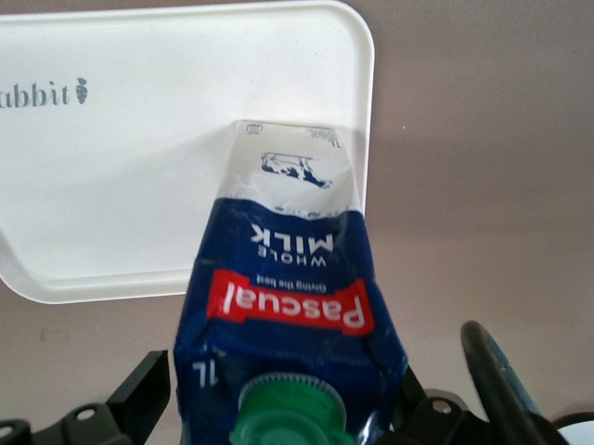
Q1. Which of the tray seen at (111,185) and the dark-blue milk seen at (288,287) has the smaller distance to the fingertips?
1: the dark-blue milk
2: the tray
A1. 1

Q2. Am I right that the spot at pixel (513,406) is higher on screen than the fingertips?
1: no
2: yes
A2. 1

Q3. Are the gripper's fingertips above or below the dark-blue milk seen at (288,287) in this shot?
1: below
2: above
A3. 1

